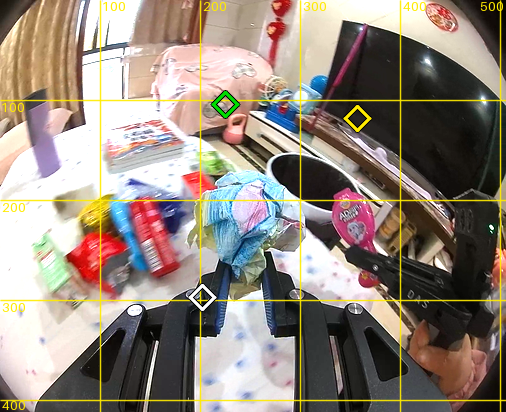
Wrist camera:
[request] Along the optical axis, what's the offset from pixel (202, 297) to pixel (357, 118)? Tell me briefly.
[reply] Around 85 cm deeper.
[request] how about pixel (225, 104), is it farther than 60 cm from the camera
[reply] Yes
